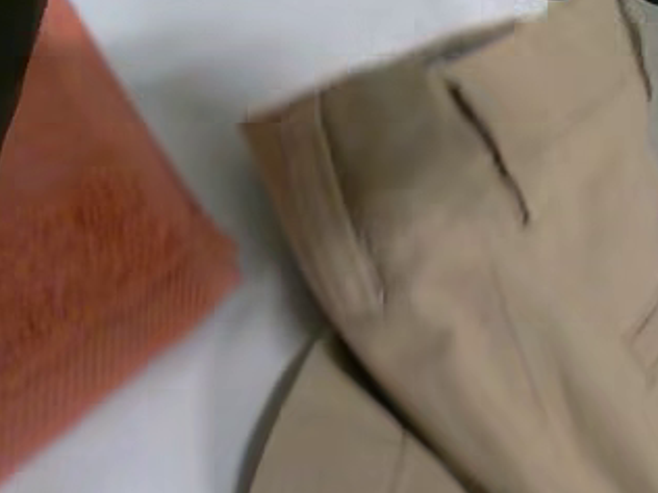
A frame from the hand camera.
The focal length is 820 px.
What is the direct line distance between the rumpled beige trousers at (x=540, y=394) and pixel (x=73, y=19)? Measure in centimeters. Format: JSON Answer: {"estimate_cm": 15.7}
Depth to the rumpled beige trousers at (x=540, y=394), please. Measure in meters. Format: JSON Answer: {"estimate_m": 0.216}
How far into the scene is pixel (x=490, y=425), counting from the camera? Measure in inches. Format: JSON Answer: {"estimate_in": 8.1}
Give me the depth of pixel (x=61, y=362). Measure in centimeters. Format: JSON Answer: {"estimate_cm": 18.7}
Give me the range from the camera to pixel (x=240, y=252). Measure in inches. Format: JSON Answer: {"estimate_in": 9.2}
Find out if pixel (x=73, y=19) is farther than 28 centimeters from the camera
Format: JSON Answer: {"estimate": false}
